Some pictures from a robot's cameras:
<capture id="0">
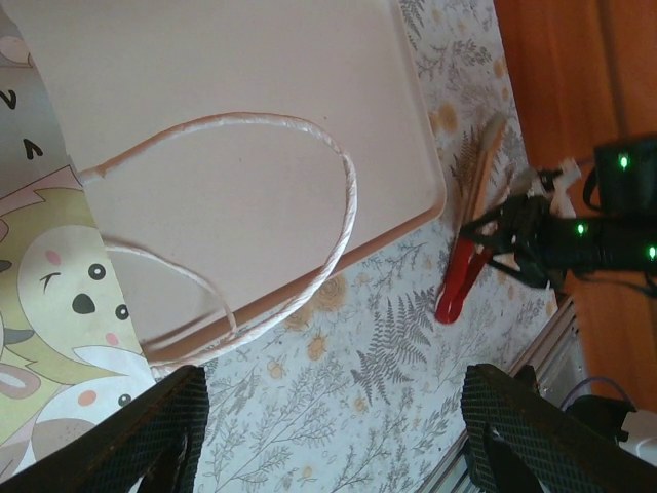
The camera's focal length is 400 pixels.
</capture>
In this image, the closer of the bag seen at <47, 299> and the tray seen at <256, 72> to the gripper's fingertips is the bag.
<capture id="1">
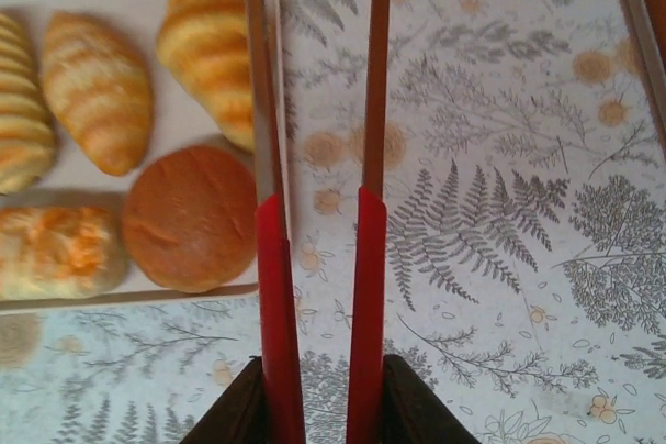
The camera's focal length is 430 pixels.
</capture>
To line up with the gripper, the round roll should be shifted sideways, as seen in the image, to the right.
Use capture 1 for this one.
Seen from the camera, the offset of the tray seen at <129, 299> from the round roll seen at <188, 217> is 0.05m left, 0.05m down and 0.04m forward.
